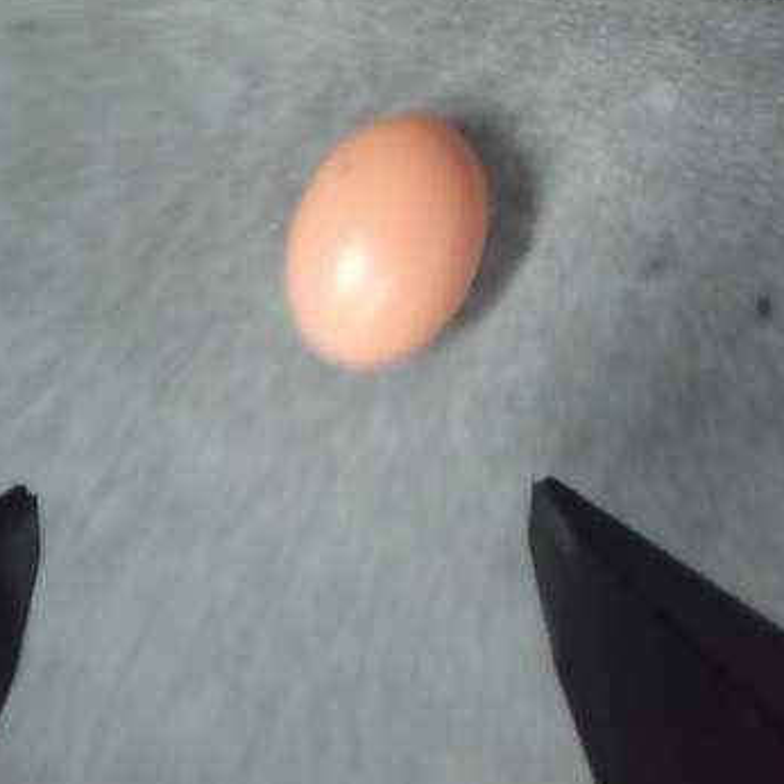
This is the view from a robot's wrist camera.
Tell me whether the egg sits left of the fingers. No.
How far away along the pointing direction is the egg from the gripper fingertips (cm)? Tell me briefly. 10.3 centimeters.
